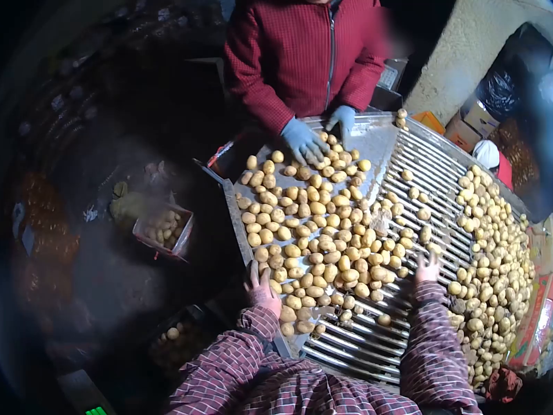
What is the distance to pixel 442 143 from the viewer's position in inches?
26.84

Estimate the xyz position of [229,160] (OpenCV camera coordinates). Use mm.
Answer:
(-205, -200, 883)

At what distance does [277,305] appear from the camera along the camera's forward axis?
1.581 ft

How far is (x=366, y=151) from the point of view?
0.73 m

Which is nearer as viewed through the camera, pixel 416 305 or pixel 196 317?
pixel 416 305

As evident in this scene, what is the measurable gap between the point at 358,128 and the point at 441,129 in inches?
30.70

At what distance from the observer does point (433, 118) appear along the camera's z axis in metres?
1.02

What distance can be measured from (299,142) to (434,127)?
104.1 centimetres

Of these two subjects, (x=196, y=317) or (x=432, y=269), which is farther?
(x=196, y=317)

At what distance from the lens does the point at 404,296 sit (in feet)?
1.76

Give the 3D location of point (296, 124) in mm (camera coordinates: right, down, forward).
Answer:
(61, -269, 653)

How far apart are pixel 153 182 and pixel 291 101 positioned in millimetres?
1246

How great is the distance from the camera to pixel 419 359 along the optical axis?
241mm

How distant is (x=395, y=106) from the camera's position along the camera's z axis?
105.1cm

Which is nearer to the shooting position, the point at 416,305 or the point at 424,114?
the point at 416,305

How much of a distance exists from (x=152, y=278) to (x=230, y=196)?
3.753 ft

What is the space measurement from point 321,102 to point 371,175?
0.31 m

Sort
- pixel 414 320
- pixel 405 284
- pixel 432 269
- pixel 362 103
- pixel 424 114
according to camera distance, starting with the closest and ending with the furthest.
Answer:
pixel 414 320
pixel 432 269
pixel 405 284
pixel 362 103
pixel 424 114

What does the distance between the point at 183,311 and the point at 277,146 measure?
667mm

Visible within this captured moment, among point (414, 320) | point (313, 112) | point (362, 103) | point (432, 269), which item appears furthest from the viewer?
point (313, 112)

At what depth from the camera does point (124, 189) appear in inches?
52.86

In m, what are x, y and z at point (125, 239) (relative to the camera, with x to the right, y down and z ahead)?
(-1.171, 0.248, 1.321)

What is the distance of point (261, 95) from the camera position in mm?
597
